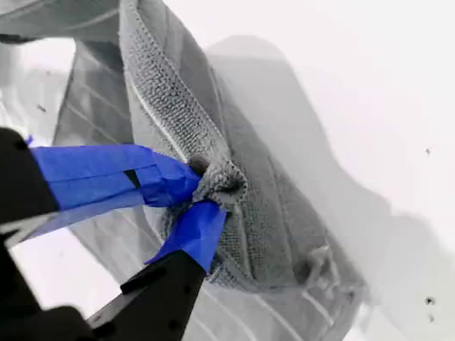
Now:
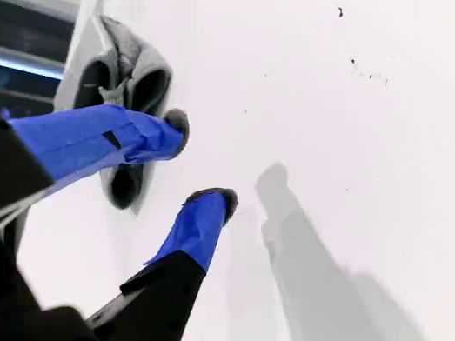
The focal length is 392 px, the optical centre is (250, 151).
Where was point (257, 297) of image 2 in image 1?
out of view
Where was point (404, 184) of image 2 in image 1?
out of view
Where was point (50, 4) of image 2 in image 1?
out of view
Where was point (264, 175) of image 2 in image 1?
out of view
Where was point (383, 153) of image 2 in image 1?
out of view
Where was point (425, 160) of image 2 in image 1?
out of view
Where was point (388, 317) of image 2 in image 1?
out of view
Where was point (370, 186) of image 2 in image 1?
out of view
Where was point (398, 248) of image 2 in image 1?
out of view
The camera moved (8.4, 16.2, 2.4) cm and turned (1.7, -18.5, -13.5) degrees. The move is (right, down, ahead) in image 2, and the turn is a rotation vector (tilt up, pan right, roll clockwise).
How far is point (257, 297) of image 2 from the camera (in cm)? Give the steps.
Match in image 1: out of view, so can't triangulate
Depth by eye ≈ 14.1 cm
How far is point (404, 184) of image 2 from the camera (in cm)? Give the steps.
Match in image 1: out of view, so can't triangulate
Depth by eye ≈ 10.0 cm
